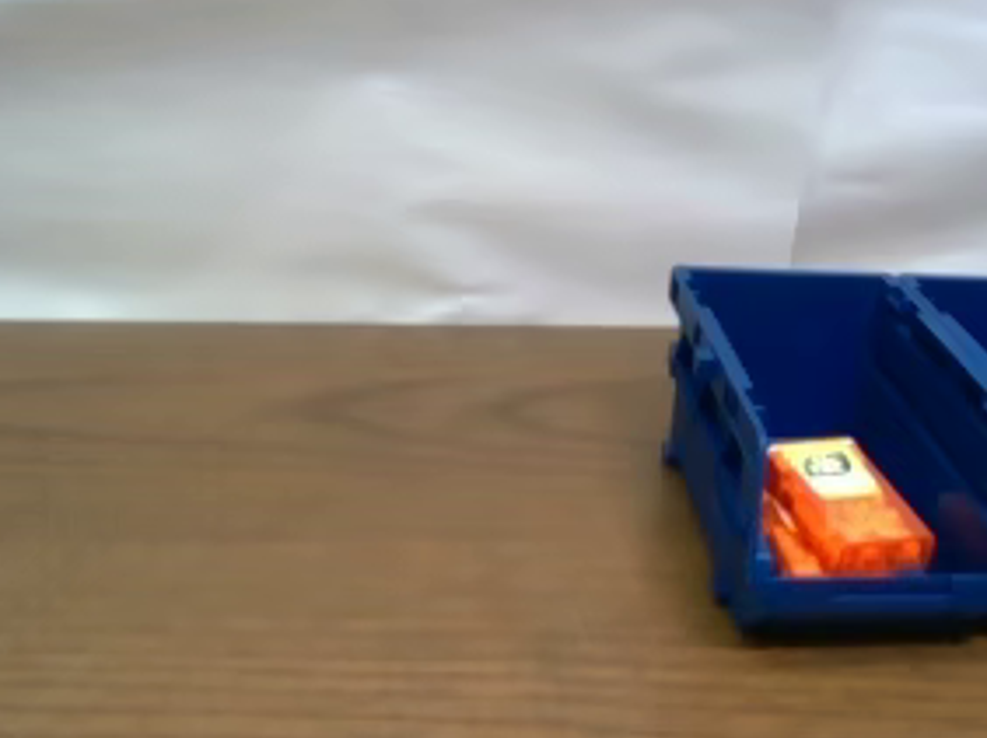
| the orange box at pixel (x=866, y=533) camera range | 38.5 cm |
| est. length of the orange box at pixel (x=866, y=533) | 6.2 cm |
